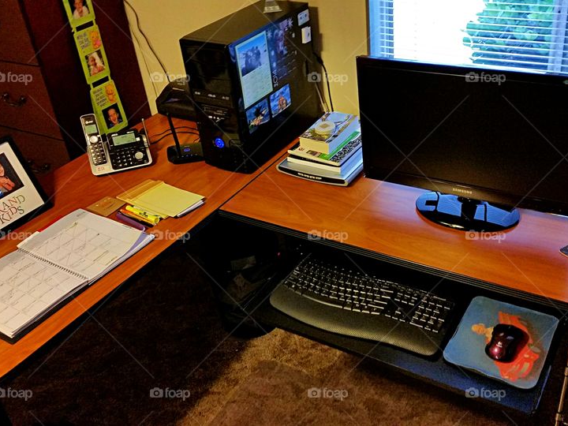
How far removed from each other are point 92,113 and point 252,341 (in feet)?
3.58

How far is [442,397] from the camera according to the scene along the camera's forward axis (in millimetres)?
1985

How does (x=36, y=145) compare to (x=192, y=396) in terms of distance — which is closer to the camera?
(x=192, y=396)

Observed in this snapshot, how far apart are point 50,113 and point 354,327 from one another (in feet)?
5.00

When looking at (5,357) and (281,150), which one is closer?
(5,357)

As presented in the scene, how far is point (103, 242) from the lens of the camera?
5.72 ft

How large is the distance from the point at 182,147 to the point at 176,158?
69 millimetres

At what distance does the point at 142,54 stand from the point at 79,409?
1483 millimetres

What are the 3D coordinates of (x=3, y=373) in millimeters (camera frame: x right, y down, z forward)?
(-629, 361, 1374)

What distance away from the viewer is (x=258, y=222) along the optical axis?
178 centimetres

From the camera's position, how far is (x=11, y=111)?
2.59 meters

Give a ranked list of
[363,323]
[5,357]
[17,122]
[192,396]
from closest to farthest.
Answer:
[5,357] → [363,323] → [192,396] → [17,122]

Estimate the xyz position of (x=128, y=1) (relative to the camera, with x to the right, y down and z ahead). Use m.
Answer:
(-0.64, -0.88, 2.52)

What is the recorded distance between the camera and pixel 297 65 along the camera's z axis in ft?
7.06

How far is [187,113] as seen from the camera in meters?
2.21

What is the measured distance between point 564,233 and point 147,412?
1.46m

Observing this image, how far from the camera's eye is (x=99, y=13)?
2460 mm

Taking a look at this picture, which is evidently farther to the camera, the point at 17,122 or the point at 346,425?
the point at 17,122

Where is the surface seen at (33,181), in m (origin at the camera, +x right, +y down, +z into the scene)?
(-0.78, -0.10, 1.91)

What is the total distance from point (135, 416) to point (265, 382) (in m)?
0.45

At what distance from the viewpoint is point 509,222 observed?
1.63 meters

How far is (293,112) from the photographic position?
219cm

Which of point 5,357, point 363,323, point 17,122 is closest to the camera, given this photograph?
point 5,357
